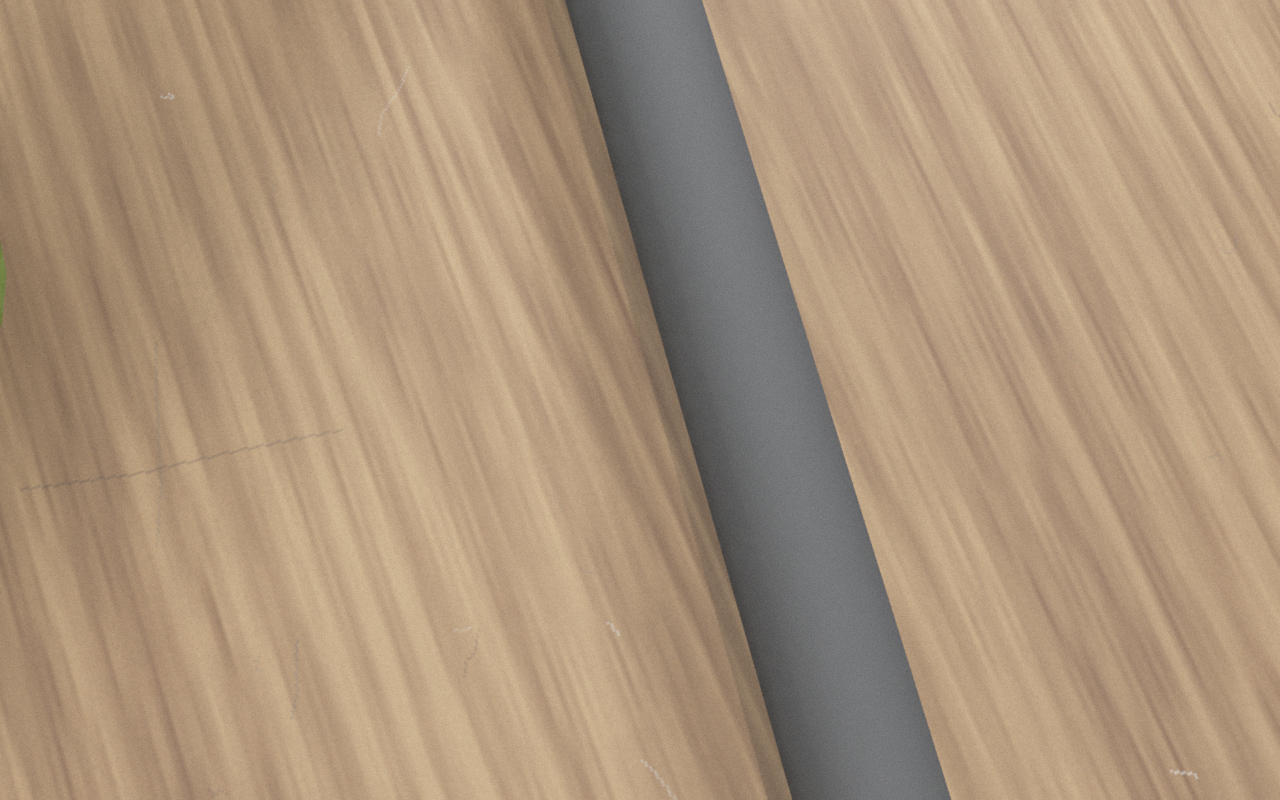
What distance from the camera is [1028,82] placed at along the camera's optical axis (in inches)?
11.40

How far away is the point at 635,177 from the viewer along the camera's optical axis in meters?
0.261

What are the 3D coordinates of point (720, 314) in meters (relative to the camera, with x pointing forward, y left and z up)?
(0.249, -0.014, 0.014)

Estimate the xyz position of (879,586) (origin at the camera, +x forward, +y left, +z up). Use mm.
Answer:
(242, -39, -31)

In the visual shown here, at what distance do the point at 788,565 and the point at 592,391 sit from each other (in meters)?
0.055

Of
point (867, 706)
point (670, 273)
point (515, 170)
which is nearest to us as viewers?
point (867, 706)

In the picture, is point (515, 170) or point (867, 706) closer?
point (867, 706)

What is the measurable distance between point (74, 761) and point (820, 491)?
0.443 feet

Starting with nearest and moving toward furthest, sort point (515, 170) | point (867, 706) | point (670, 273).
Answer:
point (867, 706)
point (670, 273)
point (515, 170)

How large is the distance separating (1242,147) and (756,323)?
11.0 centimetres

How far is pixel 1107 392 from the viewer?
273mm

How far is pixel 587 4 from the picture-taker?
0.269 meters

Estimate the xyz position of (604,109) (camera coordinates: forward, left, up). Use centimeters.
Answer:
(26.7, 0.6, 5.3)

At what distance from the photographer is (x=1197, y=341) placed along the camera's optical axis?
27.6cm

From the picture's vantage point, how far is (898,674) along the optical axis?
23.6 centimetres

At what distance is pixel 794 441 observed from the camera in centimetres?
24.3

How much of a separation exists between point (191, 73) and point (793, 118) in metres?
0.118

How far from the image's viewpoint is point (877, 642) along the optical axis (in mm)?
236

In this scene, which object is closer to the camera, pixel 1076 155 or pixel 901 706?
pixel 901 706

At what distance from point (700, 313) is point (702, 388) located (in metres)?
0.013

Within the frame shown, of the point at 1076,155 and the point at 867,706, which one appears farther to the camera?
the point at 1076,155

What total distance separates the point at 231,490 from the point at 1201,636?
6.87 inches

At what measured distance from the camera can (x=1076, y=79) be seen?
290 millimetres
